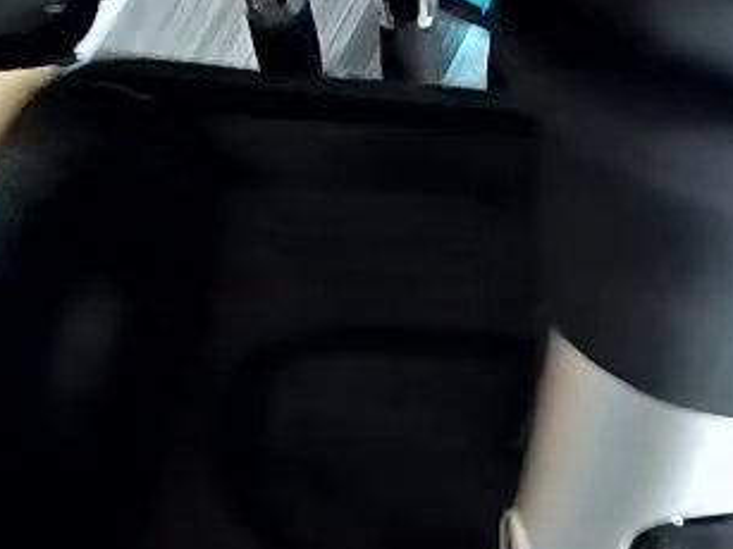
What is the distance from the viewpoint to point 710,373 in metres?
0.072

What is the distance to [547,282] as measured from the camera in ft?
0.277

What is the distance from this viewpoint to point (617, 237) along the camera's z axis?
0.232ft

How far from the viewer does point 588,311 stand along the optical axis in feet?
0.256

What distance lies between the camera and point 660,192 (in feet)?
0.213

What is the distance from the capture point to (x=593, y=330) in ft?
0.257

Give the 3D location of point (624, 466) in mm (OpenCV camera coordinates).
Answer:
(31, 23, 82)

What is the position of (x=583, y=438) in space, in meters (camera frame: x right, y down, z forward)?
(0.026, 0.020, 0.085)

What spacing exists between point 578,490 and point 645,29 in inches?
2.23

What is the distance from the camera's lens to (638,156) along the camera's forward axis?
0.209 ft

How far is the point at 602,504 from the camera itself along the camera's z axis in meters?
0.087

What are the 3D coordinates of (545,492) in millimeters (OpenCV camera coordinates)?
(24, 29, 94)

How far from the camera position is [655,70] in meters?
0.061
